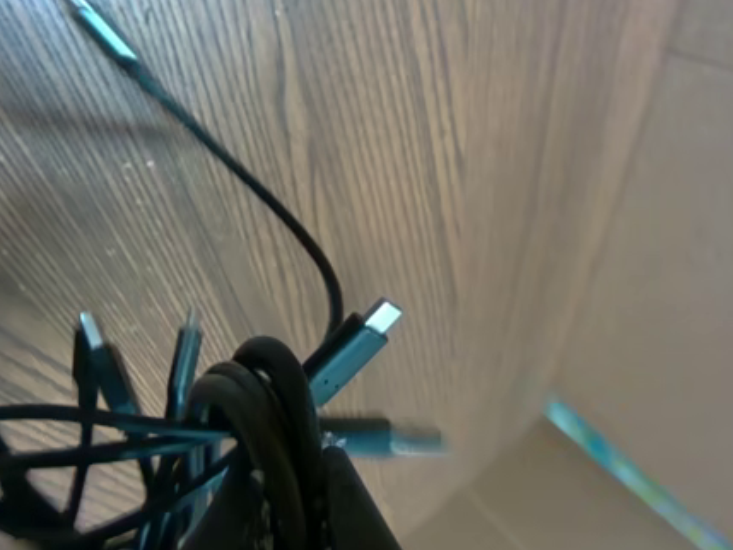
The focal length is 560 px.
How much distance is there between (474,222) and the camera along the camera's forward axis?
47.4cm

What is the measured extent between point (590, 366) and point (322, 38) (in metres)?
0.771

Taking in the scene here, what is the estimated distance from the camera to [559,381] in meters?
0.996

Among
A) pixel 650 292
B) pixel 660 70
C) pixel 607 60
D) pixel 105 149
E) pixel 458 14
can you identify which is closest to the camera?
pixel 105 149

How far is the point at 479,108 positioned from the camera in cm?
38.6

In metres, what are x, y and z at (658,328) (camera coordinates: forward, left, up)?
(0.736, -0.363, -0.067)

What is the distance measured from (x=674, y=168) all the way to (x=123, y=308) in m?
0.545

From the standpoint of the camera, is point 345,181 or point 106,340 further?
point 345,181

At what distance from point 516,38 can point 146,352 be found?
0.998 ft

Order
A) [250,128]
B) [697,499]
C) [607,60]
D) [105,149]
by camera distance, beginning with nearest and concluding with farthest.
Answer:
[105,149] → [250,128] → [607,60] → [697,499]

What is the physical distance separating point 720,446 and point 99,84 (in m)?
0.860

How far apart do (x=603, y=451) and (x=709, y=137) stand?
0.661 m

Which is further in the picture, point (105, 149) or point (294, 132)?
point (294, 132)

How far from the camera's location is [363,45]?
28.6 centimetres

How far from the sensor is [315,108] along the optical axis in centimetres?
28.9

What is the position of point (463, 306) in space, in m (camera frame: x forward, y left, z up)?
(0.558, -0.093, -0.031)

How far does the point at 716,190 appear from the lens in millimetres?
568

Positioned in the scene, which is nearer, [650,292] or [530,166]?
[530,166]

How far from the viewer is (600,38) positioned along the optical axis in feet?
1.427

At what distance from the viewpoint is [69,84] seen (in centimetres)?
20.0

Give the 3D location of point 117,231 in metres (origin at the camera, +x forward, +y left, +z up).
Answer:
(0.250, 0.117, 0.021)

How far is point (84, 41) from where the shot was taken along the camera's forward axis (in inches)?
7.69

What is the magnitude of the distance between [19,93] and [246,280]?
16.6 cm
